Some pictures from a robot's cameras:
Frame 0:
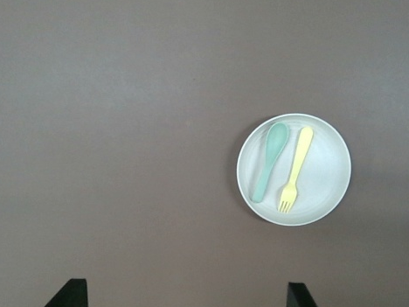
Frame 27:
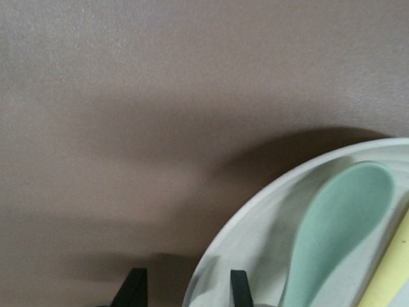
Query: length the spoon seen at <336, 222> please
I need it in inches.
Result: Roughly 3.1 inches at its longest.
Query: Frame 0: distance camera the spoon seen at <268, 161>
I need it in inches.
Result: 23.9 inches from the camera.
